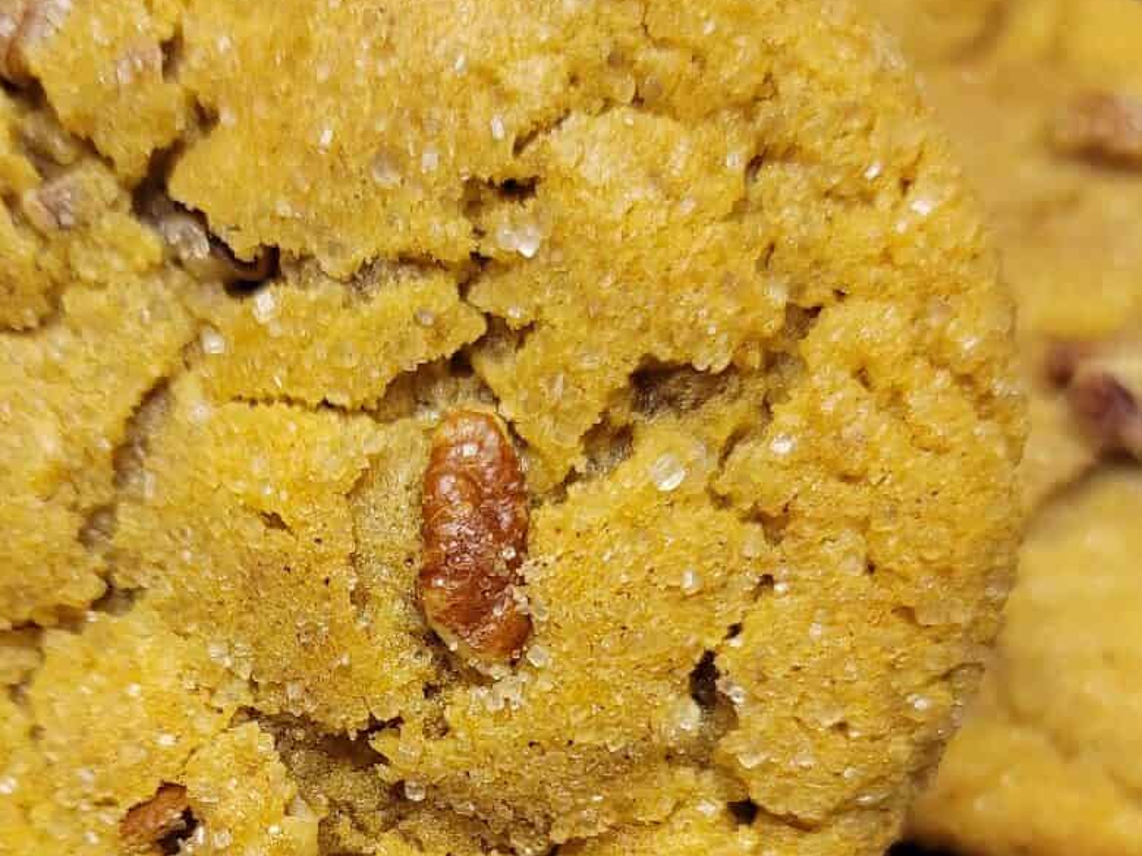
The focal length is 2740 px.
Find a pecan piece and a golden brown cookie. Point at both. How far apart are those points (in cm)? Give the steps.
Pecan piece: pixel (474, 537), depth ≈ 14.9 cm
Golden brown cookie: pixel (351, 415), depth ≈ 15.1 cm
Offset in the image plane ≈ 1.0 cm
Depth offset = 15.1 - 14.9 = 0.2 cm
Straight-line distance = √(offset in the image plane² + depth offset²) = √(1.0² + 0.2²) = 1.0 cm
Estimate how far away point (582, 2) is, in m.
0.145
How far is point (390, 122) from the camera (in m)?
0.144
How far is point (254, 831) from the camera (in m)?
0.156
